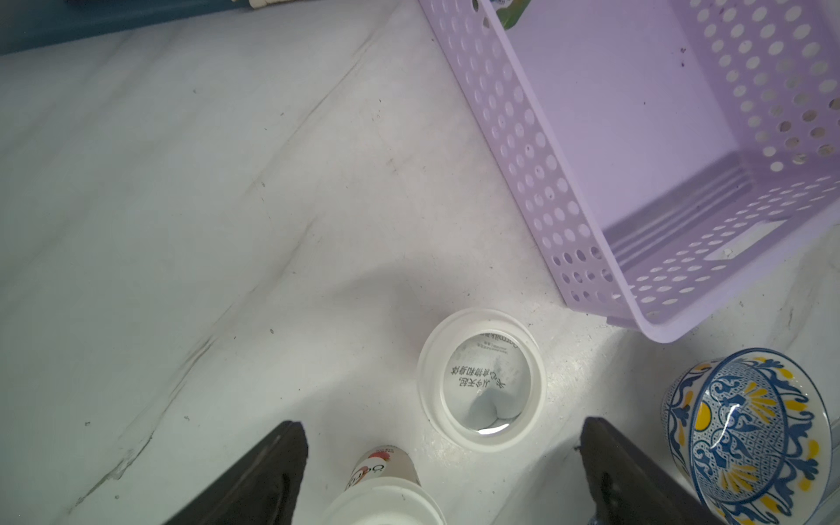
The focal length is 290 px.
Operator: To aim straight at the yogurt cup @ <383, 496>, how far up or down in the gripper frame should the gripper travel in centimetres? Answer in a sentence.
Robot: In gripper coordinates, the vertical delta from the gripper's pointing axis to the yogurt cup @ <383, 496> is 7.2 centimetres down.
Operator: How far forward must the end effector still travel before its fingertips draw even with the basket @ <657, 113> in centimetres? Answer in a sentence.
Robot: Looking down the gripper's axis, the fingertips are behind the basket by 24.3 centimetres.
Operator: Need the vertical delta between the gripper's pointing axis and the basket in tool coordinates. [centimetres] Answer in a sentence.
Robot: In the wrist camera image, the vertical offset of the basket from the gripper's pointing line is 8.1 centimetres up.
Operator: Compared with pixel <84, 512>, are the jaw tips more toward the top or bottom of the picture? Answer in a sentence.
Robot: The jaw tips are nearer the top of the picture than pixel <84, 512>.
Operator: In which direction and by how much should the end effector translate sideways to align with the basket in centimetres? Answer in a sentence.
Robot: Taken left-right from the claw, the basket is located 21.1 centimetres to the right.
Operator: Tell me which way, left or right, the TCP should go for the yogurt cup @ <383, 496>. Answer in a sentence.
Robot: Horizontally, the yogurt cup @ <383, 496> is offset from the gripper to the left.
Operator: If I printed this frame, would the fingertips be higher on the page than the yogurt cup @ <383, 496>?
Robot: Yes.
